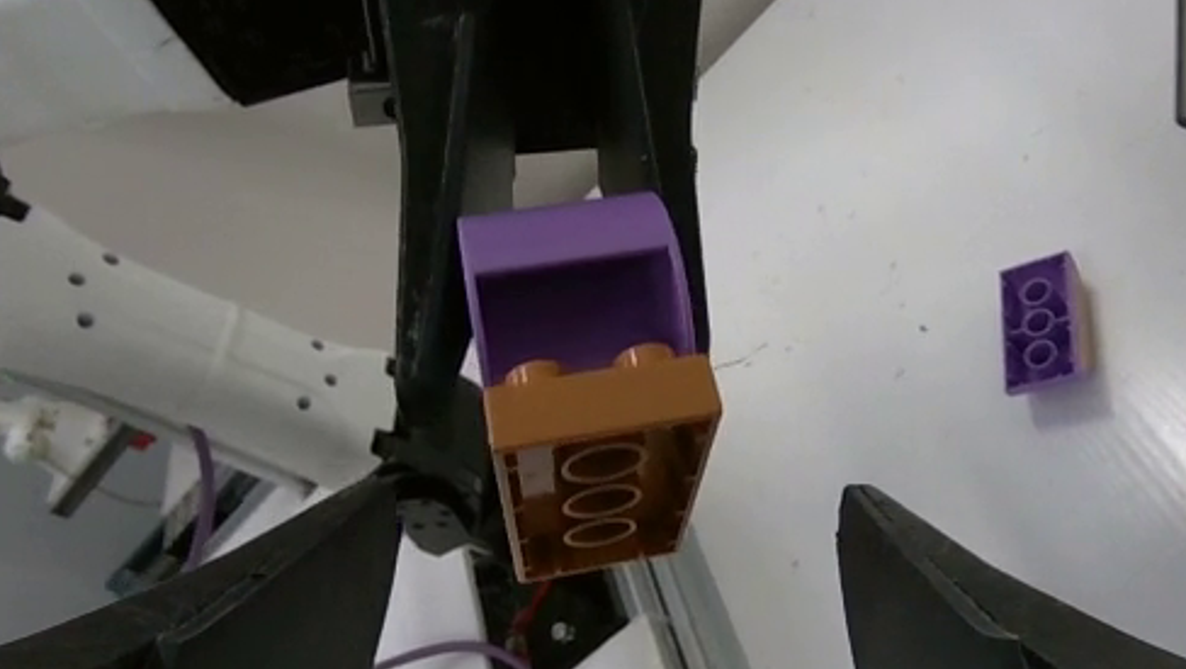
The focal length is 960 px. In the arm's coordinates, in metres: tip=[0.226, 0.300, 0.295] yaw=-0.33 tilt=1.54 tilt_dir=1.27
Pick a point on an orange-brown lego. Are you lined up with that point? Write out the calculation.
Orange-brown lego: pixel (599, 448)
Where the gripper would land, going straight down: (613, 502)
Error right in the image ≈ 0.010 m
Error up in the image ≈ -0.001 m
Image right, in the arm's axes = (cos(yaw), sin(yaw)) = (cos(-0.33), sin(-0.33)) = (0.946, -0.324)
Image up, in the arm's axes = (-sin(yaw), cos(yaw)) = (0.324, 0.946)
Move = error right × image right + error up × image up = 0.010 × (0.946, -0.324) + (-0.001) × (0.324, 0.946) = (0.009, -0.004) m
Goal = tip + move = (0.226, 0.300) + (0.009, -0.004) = (0.235, 0.296) m
Length of the move = √(0.009² + (-0.004)²) = 0.010 m
Lined up (within 0.02 m)? 0.010 < 0.02, so yes
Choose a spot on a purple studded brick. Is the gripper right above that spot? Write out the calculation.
Purple studded brick: pixel (577, 283)
Where the gripper would land, going straight down: (613, 502)
Error right in the image ≈ 0.012 m, after correcting for the viewing angle (in raw pixels, the point is left of the landing spot)
Error up in the image ≈ 0.024 m
Image right, in the arm's axes = (cos(yaw), sin(yaw)) = (cos(-0.33), sin(-0.33)) = (0.946, -0.324)
Image up, in the arm's axes = (-sin(yaw), cos(yaw)) = (0.324, 0.946)
Move = error right × image right + error up × image up = 0.012 × (0.946, -0.324) + 0.024 × (0.324, 0.946) = (0.019, 0.019) m
Goal = tip + move = (0.226, 0.300) + (0.019, 0.019) = (0.245, 0.319) m
Length of the move = √(0.019² + 0.019²) = 0.027 m
Lined up (within 0.02 m)? 0.027 ≥ 0.02, so no
